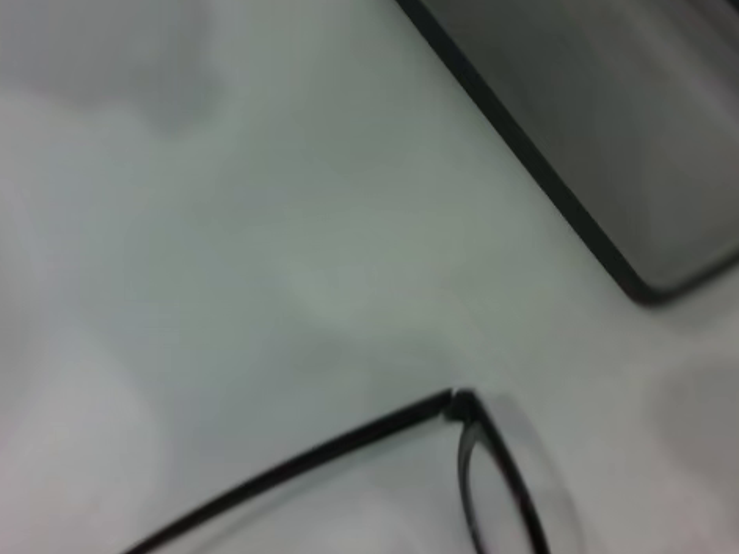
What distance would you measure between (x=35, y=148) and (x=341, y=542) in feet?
0.524

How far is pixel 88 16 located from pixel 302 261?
11.8 centimetres

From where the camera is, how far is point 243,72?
1.035 ft

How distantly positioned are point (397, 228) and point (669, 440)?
10.0 cm

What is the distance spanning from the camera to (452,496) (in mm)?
268

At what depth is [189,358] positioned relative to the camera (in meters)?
0.283

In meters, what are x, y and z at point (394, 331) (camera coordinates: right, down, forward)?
(0.008, 0.016, 0.284)

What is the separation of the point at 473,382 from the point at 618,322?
0.047 metres

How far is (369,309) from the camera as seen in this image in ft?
0.939

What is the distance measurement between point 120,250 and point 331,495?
0.330ft

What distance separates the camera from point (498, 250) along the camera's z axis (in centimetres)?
29.2

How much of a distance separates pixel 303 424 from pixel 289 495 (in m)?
0.020

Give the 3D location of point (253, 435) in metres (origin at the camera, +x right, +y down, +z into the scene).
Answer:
(-0.033, 0.046, 0.274)

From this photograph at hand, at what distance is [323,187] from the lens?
301 mm

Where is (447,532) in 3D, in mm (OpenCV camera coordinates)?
(22, 71, 265)

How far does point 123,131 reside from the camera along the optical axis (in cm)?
31.0

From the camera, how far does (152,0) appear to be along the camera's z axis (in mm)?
326

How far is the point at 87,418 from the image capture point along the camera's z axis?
0.279m
